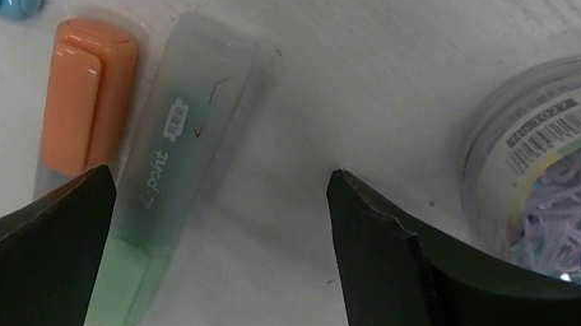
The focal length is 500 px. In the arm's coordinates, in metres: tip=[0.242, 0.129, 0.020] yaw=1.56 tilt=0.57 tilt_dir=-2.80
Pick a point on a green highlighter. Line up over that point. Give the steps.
Green highlighter: pixel (205, 65)
Spot straight below the gripper: (226, 169)
Offset right in the picture ≈ -0.003 m
Offset up in the picture ≈ 0.035 m
Picture right, in the arm's axes = (cos(yaw), sin(yaw)) = (cos(1.56), sin(1.56)) = (0.011, 1.000)
Picture up, in the arm's axes = (-sin(yaw), cos(yaw)) = (-1.000, 0.011)
Move = offset right × picture right + offset up × picture up = -0.003 × (0.011, 1.000) + 0.035 × (-1.000, 0.011) = (-0.035, -0.003) m
Goal = tip + move = (0.242, 0.129) + (-0.035, -0.003) = (0.207, 0.126) m
Distance to move = √((-0.035)² + (-0.003)²) = 0.035 m
Lined up before the move (within 0.02 m)? 0.035 ≥ 0.02, so no
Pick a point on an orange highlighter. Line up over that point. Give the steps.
Orange highlighter: pixel (94, 52)
Spot straight below the gripper: (226, 169)
Offset right in the picture ≈ -0.032 m
Offset up in the picture ≈ 0.038 m
Picture right, in the arm's axes = (cos(yaw), sin(yaw)) = (cos(1.56), sin(1.56)) = (0.011, 1.000)
Picture up, in the arm's axes = (-sin(yaw), cos(yaw)) = (-1.000, 0.011)
Move = offset right × picture right + offset up × picture up = -0.032 × (0.011, 1.000) + 0.038 × (-1.000, 0.011) = (-0.038, -0.032) m
Goal = tip + move = (0.242, 0.129) + (-0.038, -0.032) = (0.204, 0.097) m
Distance to move = √((-0.038)² + (-0.032)²) = 0.050 m
Lined up before the move (within 0.02 m)? 0.050 ≥ 0.02, so no
